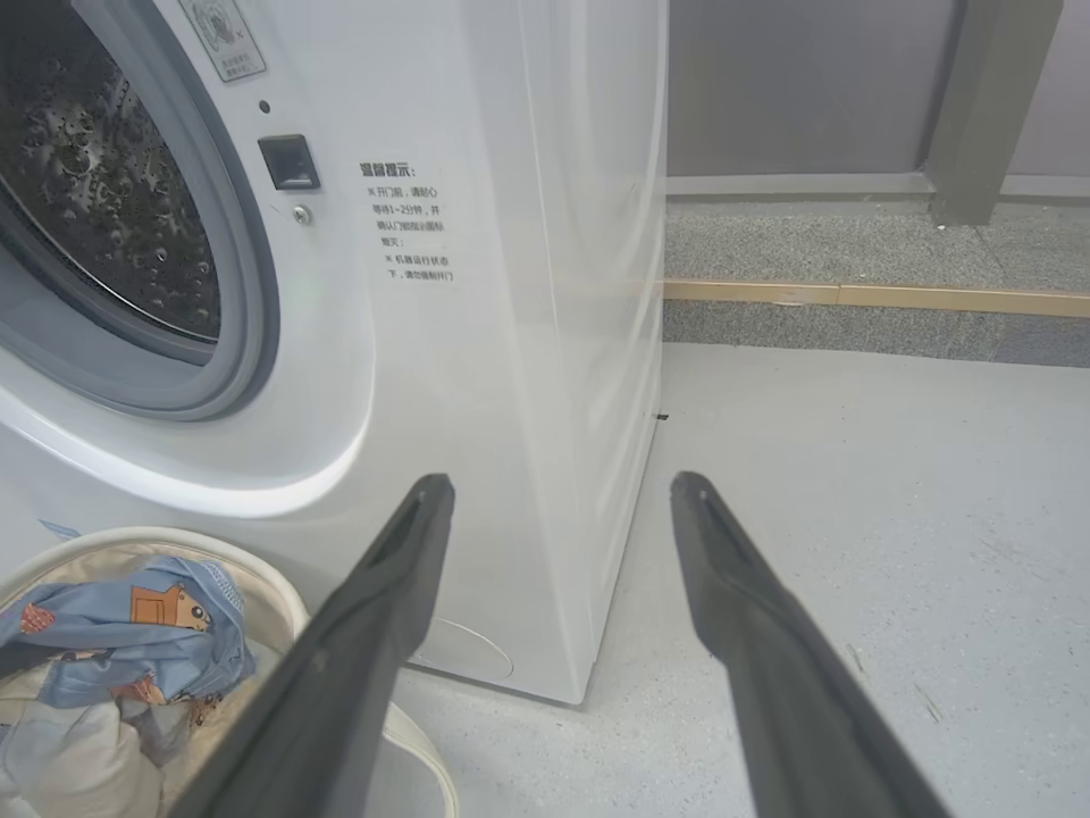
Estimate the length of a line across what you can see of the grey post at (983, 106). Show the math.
Real span: about 13.2 cm
Edge pixels: (944, 96), (1024, 118)
Apparent span = sqrt((1024 - 944)^2 + (118 - 96)^2) = 83 px
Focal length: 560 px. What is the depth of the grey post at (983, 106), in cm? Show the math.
Depth = focal length * real span / apparent span = 560 * 13.2 / 83 = 89.1 cm
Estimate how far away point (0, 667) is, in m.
0.309
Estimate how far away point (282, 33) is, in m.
0.189
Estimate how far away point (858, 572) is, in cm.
57.8
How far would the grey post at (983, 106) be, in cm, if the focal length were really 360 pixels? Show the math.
Depth = focal length * real span / apparent span = 360 * 13.2 / 83 = 57.3 cm
